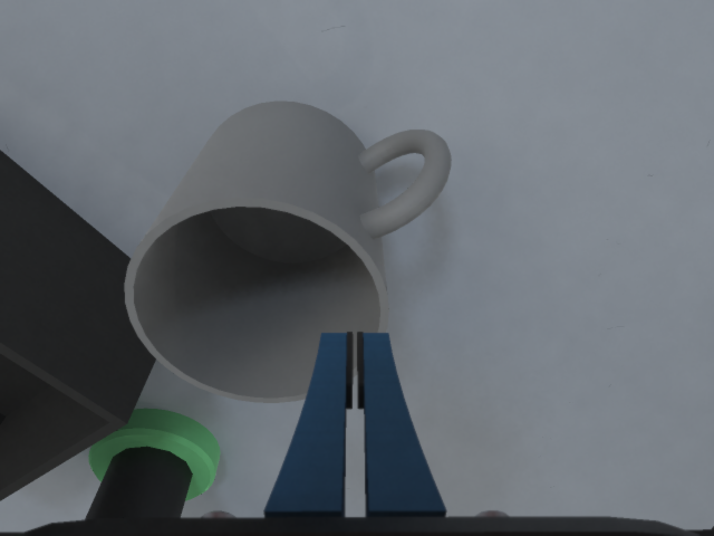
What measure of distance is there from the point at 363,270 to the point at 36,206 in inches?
6.49

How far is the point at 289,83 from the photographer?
230 mm

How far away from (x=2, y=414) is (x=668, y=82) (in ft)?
1.49

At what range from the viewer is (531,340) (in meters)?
0.32

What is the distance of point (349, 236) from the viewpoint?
158mm

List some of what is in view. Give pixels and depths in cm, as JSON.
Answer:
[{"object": "mug", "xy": [270, 267], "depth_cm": 27.4}]

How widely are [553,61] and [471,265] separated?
0.370 ft

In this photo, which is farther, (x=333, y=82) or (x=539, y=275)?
(x=539, y=275)

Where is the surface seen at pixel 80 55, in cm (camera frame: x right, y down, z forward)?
(-12.3, -9.4, 22.2)

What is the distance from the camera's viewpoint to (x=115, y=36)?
0.22 metres

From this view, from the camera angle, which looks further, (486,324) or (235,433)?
(235,433)

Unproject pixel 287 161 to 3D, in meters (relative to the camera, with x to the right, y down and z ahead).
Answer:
(-0.025, -0.038, 0.177)

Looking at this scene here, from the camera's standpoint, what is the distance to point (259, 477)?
1.318 feet

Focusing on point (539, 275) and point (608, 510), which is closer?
point (539, 275)

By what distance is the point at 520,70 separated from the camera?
8.97 inches

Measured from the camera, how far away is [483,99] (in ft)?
0.77

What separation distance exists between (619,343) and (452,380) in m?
0.11

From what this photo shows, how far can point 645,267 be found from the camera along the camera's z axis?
0.29m
